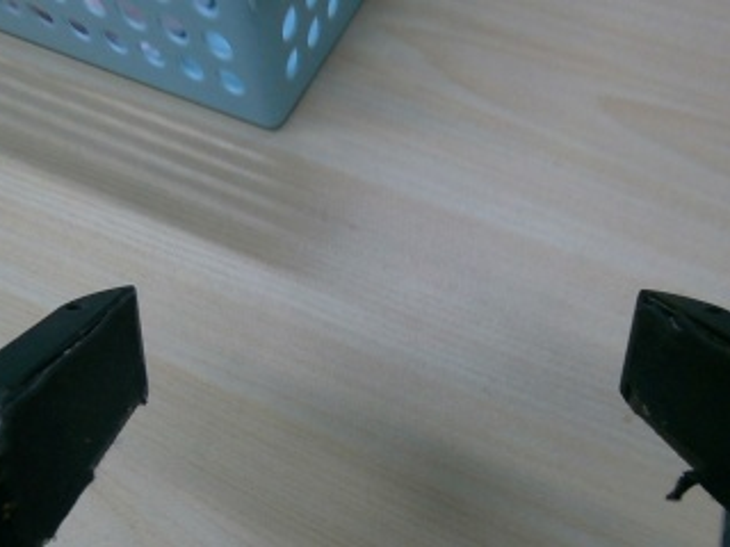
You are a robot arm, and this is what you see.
Of the surface at (163, 44) and the surface at (39, 338), the shallower in depth is the surface at (39, 338).
The distance separating the surface at (612, 87) and the surface at (249, 44) is roughly thirteen centimetres.
The z-distance from the camera to the surface at (33, 286) is fifteen centimetres.
